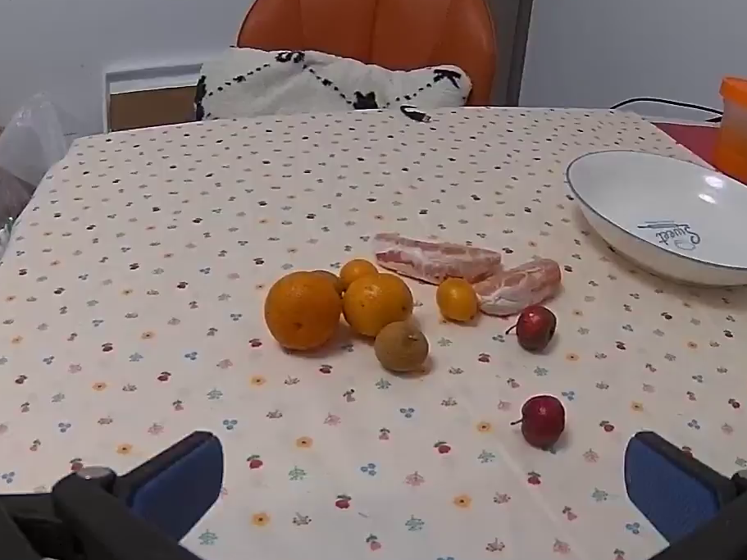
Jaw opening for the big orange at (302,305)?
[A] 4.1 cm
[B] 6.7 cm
A
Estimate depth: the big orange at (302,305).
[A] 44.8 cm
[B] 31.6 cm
B
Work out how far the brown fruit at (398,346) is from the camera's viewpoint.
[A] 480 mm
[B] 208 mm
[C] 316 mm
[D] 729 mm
C
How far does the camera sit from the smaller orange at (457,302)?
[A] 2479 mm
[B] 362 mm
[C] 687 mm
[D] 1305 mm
B
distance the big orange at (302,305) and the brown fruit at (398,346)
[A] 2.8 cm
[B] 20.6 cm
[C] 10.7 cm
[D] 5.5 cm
D
